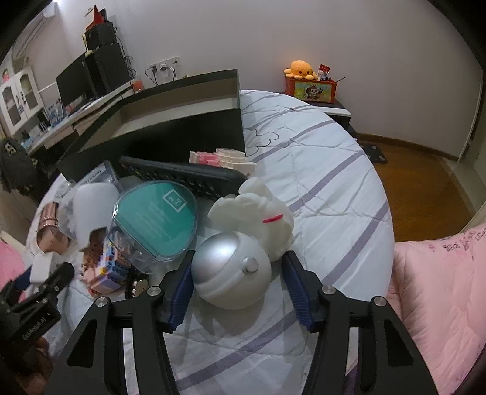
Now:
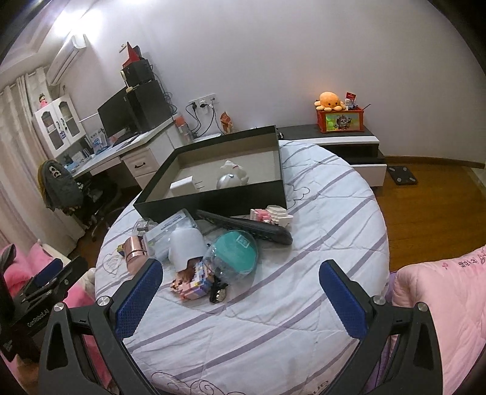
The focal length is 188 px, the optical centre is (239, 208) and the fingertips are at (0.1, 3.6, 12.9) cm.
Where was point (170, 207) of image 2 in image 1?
[92, 161]
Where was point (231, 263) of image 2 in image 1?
[145, 239]
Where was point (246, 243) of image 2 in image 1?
[179, 204]
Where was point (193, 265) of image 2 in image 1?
[102, 240]
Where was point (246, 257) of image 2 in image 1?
[176, 228]
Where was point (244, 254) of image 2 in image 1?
[172, 222]
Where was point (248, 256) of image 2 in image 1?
[181, 226]
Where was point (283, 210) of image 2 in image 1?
[240, 153]
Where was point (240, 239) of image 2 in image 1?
[170, 197]
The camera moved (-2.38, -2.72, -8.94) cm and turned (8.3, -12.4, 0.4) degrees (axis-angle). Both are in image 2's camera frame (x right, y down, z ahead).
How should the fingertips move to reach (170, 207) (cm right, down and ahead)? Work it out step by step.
Same point in image 1: (92, 161)
Lens distortion: too large to triangulate
Depth by eye ~ 31.3 cm
Right of the camera ~ -12.1 cm
Down from the camera ~ -0.2 cm
From the fingertips = (right, down, depth) - fingertips = (-12.1, -0.2, 31.3) - (0.1, 3.6, 12.9) = (-12.2, -3.8, 18.4) cm
If I closed now, would that point be between the fingertips? no
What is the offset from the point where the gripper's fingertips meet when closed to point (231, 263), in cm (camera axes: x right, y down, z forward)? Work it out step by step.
Same point in image 1: (145, 239)
Lens distortion: too large to triangulate
Depth by eye ~ 19.3 cm
Right of the camera ~ -0.8 cm
Down from the camera ~ 5.8 cm
From the fingertips = (right, down, depth) - fingertips = (-0.8, 5.8, 19.3) - (0.1, 3.6, 12.9) = (-0.9, 2.2, 6.4) cm
If I closed now, would that point be between the fingertips? no
